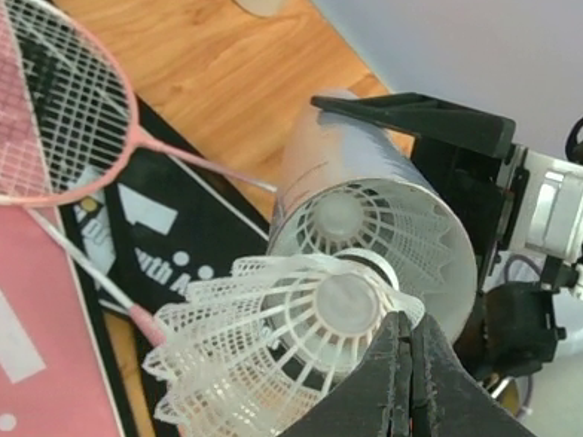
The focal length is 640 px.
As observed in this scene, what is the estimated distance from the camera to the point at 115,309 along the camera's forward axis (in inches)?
21.47

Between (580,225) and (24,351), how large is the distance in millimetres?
380

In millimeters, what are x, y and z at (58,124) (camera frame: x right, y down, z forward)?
(-184, -76, 570)

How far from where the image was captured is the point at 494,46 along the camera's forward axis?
81.9cm

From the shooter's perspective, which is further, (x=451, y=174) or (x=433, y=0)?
(x=433, y=0)

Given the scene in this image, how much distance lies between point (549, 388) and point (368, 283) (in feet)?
2.30

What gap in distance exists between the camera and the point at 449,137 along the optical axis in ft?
1.18

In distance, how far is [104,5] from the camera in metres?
0.69

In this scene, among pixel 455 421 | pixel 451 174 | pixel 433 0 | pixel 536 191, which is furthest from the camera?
pixel 433 0

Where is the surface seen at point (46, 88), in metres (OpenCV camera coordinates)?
(-0.195, -0.106, 0.578)

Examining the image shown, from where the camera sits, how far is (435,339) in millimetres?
119

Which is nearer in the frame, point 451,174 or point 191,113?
point 451,174

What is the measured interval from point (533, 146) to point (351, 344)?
2.546 ft

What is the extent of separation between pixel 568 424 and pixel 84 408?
0.58m

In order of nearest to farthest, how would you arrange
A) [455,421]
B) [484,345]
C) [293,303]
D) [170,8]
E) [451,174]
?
[455,421], [293,303], [451,174], [484,345], [170,8]

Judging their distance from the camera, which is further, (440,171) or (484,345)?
(484,345)

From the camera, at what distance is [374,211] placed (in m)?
0.19

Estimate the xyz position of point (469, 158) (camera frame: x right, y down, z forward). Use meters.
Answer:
(0.109, -0.037, 0.384)

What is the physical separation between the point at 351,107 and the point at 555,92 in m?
0.53

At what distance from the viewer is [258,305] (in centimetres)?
17.8

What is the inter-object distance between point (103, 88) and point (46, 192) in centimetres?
11.5

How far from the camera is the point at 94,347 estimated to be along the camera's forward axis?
0.51m

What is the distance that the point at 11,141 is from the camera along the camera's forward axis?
54.0cm
